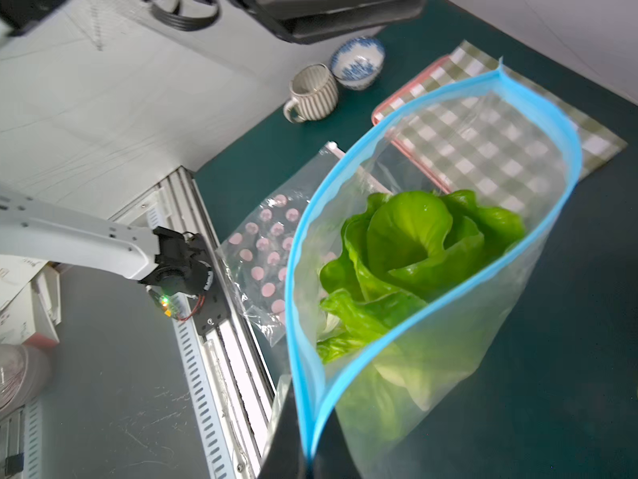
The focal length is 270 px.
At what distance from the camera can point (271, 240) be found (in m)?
0.535

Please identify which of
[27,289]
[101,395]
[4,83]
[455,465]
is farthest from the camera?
[27,289]

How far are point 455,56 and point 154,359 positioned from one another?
0.834m

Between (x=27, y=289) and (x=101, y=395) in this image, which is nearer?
(x=101, y=395)

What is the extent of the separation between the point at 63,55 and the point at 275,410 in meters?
0.651

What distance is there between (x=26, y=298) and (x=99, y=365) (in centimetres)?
27.7

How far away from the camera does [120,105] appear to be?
0.513 m

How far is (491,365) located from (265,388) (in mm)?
334

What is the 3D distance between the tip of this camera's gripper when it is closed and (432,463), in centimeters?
37.4

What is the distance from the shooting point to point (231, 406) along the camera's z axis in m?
0.442

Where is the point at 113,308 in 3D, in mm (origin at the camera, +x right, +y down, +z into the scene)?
(-465, 145, 581)

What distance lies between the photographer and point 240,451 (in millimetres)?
415

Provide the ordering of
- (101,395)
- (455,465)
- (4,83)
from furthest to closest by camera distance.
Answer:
1. (101,395)
2. (4,83)
3. (455,465)

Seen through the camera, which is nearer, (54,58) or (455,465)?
(455,465)

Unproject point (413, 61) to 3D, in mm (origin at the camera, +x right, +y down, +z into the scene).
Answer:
(210, -373, 609)

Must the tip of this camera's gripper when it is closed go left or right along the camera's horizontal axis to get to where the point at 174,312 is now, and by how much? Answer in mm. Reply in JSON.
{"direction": "left", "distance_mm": 278}

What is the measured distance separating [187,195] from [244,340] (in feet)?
1.215

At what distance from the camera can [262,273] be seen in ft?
1.684

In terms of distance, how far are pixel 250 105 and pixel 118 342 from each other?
1.907 feet

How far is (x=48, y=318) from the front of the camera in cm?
60.2

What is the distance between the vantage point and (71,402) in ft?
1.710

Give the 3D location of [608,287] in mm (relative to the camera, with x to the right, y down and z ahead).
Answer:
(384, 60, 383)

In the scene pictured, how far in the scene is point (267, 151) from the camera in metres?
0.630

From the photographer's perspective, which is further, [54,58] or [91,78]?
[91,78]

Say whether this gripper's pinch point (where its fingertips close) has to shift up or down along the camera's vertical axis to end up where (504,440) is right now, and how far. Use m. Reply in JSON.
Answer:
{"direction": "down", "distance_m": 0.183}

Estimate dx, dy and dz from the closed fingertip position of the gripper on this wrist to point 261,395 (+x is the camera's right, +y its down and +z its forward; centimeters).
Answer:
(-8.9, 18.8, 34.2)

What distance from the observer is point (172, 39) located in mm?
479
